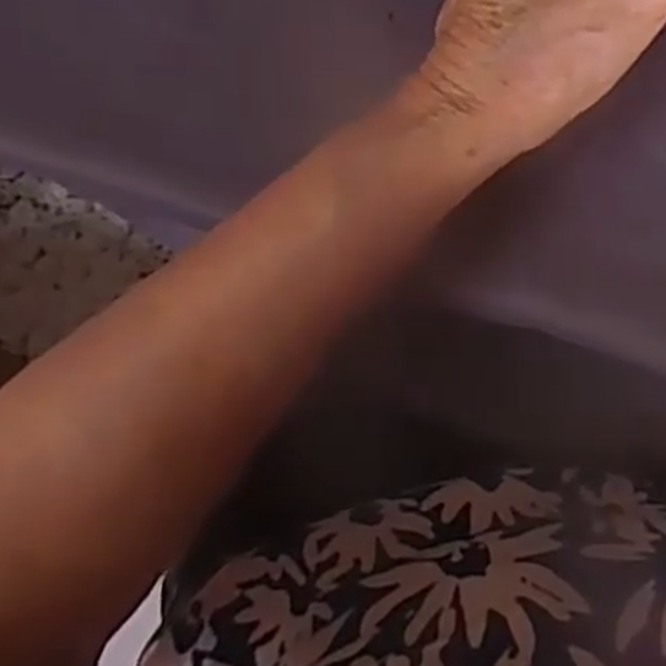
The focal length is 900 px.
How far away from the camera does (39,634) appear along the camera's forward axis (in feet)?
0.970

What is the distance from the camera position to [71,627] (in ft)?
0.992

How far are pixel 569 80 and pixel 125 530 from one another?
0.177m

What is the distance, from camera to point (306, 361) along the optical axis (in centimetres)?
27.3

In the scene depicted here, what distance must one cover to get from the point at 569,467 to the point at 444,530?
0.052 m

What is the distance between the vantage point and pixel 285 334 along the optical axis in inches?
10.39

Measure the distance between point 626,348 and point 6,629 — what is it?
19.6 cm

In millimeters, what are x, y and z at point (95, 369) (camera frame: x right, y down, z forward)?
(-65, 8, 275)

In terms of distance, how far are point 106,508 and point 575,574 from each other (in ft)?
0.485

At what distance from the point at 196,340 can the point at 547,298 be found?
10.9 cm

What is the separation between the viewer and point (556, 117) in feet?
0.764

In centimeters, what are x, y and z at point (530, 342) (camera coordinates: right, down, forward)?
(7.7, 0.3, 35.1)

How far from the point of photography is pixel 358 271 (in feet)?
0.851

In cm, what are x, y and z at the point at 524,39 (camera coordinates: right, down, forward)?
(4.9, -7.5, 21.9)

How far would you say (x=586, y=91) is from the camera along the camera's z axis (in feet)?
0.753

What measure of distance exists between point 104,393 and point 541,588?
0.493ft

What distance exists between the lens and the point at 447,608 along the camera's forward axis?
1.031 ft

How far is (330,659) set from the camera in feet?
1.081
